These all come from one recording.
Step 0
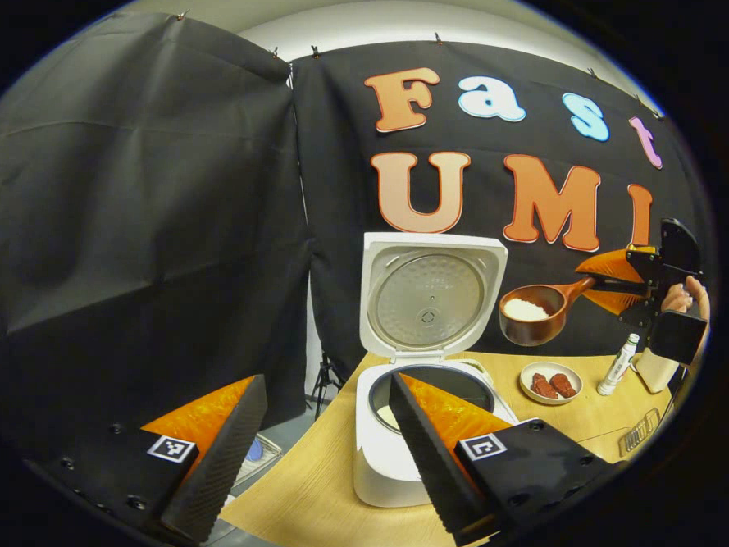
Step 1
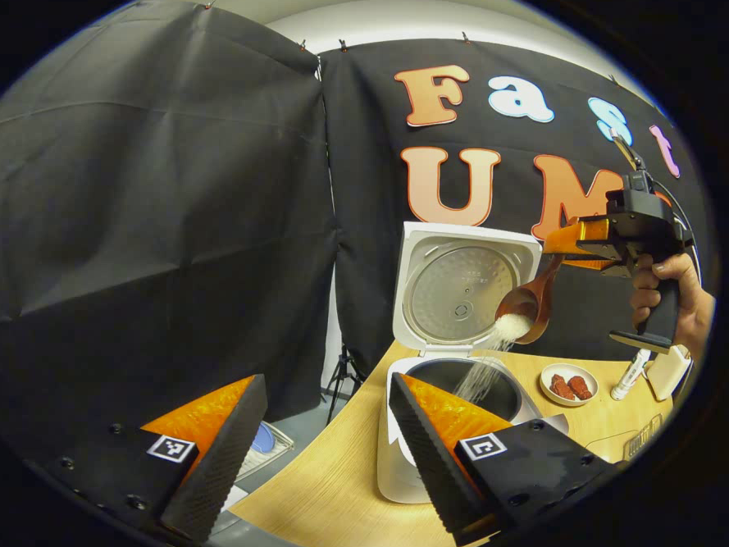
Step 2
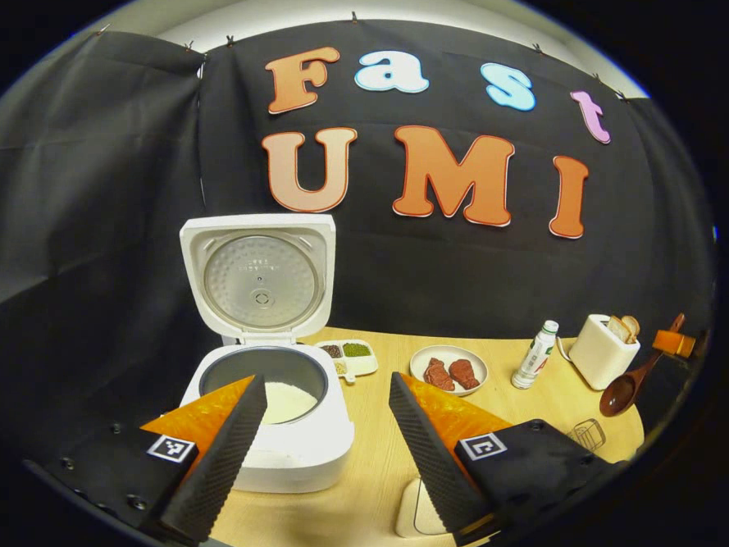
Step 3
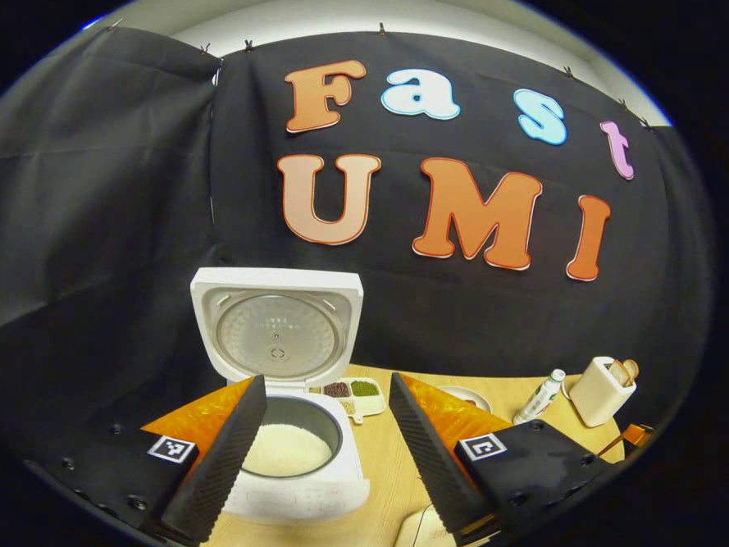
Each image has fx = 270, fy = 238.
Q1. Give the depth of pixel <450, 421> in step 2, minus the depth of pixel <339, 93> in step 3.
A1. -574 mm

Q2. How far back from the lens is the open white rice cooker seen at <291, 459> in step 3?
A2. 349 mm

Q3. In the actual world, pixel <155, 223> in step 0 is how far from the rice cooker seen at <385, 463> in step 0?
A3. 620 mm

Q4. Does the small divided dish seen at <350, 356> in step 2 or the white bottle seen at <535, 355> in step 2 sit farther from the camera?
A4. the small divided dish

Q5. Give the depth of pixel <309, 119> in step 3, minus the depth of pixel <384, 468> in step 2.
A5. 407 mm

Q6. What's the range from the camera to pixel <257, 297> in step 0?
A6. 782 mm

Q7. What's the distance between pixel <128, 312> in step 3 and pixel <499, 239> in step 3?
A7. 1086 mm

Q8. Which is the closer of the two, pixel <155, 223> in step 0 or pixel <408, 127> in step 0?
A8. pixel <155, 223> in step 0

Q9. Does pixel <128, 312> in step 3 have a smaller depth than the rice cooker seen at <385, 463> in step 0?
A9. no

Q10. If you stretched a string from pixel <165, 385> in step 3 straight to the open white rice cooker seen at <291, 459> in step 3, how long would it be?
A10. 662 mm

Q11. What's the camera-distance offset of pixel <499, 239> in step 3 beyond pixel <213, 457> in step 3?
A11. 606 mm

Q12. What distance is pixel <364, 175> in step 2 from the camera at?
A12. 741 mm

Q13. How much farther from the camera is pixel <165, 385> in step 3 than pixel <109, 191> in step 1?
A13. 377 mm

